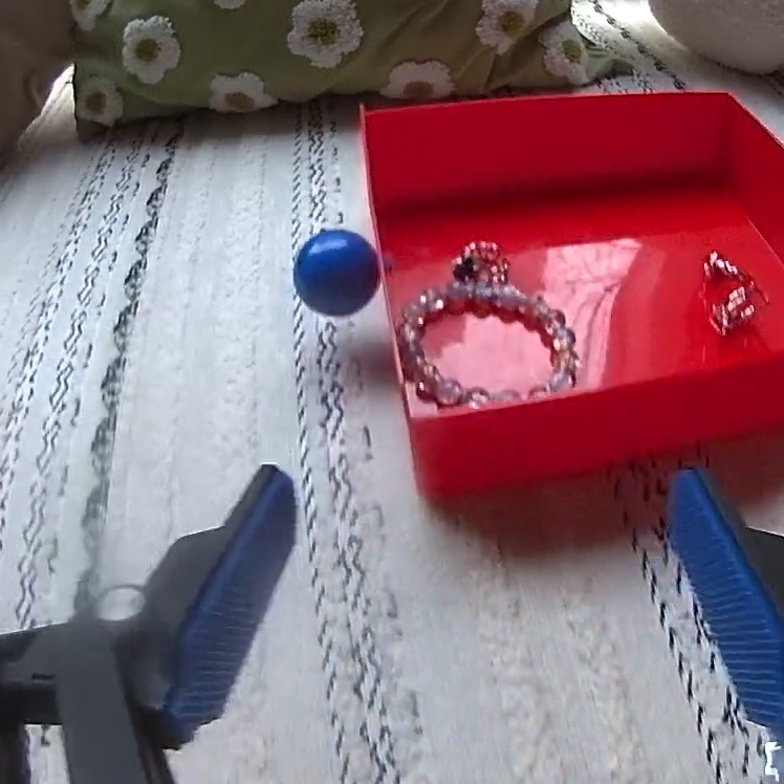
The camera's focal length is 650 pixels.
camera depth of the striped white cover at (479, 749) = 15.7 centimetres
farther item, the blue ball at (333, 271) vs the red tray at (608, 200) = the red tray
the blue ball at (333, 271) measured width = 3.3 centimetres
the red tray at (608, 200) → the striped white cover at (479, 749) length = 26.8 centimetres
